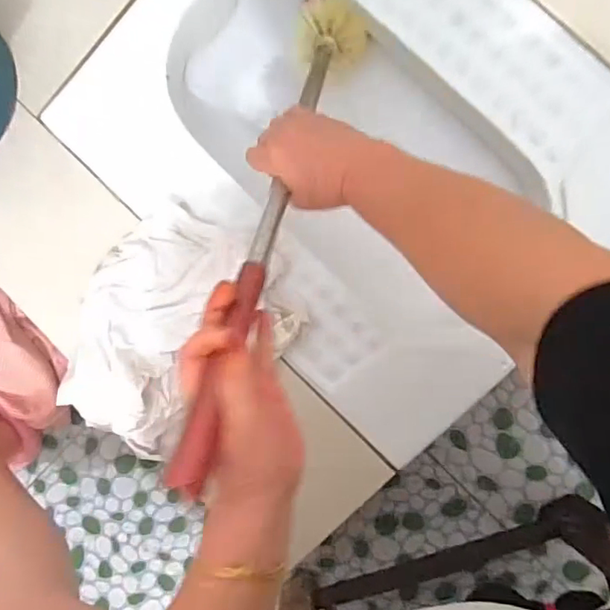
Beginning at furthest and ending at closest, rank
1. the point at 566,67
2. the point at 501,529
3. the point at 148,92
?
the point at 501,529
the point at 148,92
the point at 566,67

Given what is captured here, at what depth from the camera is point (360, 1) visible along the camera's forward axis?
1.776 ft

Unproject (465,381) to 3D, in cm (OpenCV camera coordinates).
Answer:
(15.9, 7.7, 53.0)

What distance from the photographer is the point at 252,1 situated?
63.6 cm

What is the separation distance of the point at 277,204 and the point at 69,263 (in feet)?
0.943

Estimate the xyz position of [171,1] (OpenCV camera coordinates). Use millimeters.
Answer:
(-149, -338, 556)

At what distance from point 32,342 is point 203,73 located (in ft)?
1.393

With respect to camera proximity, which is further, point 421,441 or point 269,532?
point 421,441

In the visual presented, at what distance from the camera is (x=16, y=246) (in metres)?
0.583

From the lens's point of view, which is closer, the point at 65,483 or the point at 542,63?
the point at 542,63

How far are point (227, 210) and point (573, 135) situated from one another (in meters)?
0.361

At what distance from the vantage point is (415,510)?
690 mm

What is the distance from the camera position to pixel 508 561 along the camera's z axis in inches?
26.74

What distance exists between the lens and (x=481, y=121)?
0.541 metres

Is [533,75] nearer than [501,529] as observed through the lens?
Yes

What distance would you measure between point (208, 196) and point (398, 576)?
1.783ft

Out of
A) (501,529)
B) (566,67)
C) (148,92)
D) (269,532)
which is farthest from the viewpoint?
(501,529)

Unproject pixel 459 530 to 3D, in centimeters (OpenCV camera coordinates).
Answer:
(19.7, 29.1, 68.6)

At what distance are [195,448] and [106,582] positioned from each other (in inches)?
21.79

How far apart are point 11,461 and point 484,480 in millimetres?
648

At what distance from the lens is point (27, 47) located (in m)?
0.572

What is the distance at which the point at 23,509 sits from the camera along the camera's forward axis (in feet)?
1.759

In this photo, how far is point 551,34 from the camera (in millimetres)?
508
